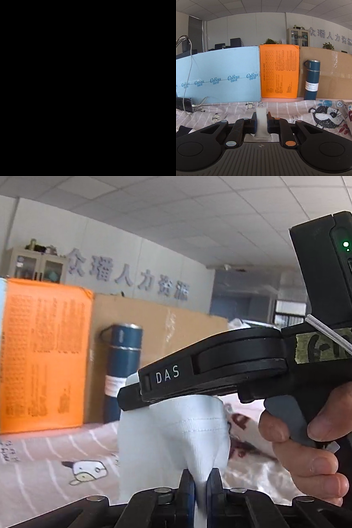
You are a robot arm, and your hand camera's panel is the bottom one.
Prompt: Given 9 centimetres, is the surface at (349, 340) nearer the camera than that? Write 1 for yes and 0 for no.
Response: 0

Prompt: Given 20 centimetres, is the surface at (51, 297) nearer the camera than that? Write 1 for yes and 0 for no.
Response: 0

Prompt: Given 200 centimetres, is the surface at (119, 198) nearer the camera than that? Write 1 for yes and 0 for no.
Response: 0

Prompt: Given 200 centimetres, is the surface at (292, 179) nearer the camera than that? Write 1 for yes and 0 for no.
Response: 0

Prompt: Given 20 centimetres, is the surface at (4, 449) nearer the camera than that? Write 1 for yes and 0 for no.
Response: 0

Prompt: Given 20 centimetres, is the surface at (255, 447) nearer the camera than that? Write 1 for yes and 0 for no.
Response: 0

